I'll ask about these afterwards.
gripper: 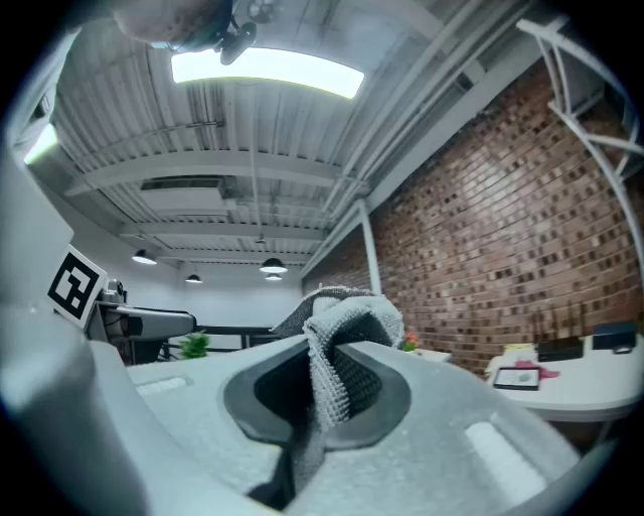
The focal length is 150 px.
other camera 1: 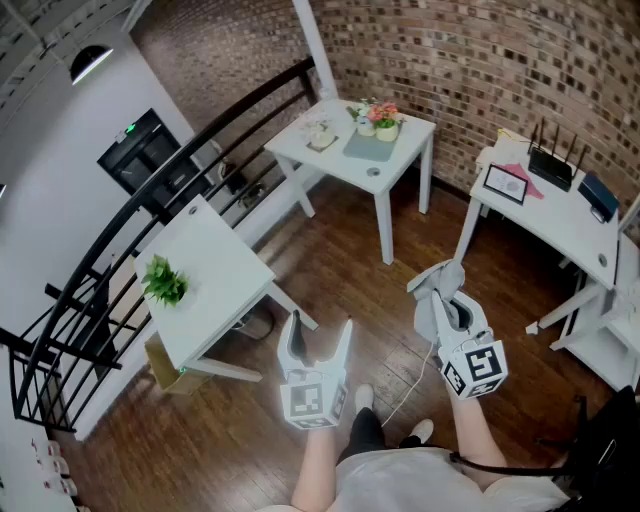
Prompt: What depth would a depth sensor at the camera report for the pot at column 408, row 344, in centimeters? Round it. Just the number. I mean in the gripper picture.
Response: 92

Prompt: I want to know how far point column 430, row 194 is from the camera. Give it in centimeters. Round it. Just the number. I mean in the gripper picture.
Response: 137

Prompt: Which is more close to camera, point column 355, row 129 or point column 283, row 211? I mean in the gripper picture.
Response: point column 355, row 129

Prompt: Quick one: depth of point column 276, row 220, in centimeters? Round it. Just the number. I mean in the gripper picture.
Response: 319

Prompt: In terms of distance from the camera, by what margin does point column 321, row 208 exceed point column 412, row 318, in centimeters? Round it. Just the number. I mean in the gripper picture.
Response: 89

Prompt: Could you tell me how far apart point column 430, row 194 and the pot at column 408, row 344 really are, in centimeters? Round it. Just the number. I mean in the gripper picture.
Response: 148

